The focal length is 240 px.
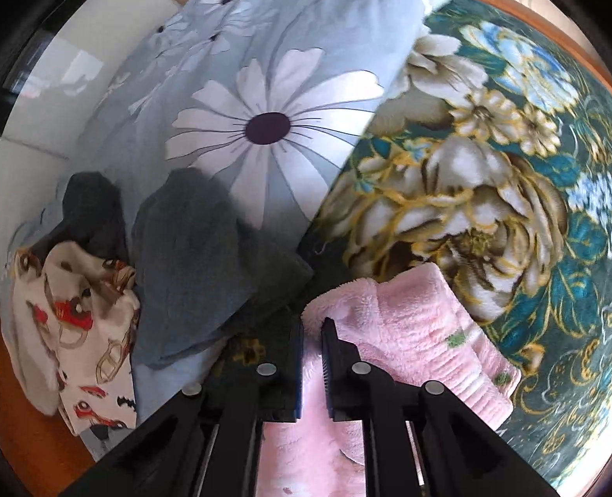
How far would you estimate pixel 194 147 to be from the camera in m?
0.210

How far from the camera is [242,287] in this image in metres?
0.164

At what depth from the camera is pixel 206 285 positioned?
0.541 feet

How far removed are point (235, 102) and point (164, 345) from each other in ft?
0.809

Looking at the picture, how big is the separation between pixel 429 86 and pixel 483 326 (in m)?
0.251

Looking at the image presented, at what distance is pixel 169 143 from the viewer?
0.220 metres

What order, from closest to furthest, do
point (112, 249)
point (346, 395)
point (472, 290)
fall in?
point (346, 395) → point (472, 290) → point (112, 249)

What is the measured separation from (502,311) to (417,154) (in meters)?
0.161

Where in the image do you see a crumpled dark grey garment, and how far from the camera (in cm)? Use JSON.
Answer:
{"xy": [214, 266], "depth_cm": 16.3}

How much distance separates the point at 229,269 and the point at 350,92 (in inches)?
7.05

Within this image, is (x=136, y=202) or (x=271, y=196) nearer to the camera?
(x=271, y=196)

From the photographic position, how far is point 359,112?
0.187 metres

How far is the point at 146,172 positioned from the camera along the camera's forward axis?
0.247m

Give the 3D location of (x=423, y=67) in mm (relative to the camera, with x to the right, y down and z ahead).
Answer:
(139, -219, 201)

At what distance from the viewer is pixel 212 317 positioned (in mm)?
168

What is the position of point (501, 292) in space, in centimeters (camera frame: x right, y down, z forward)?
(16.7, 3.5, 15.2)

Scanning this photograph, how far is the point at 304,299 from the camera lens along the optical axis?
21.4 cm
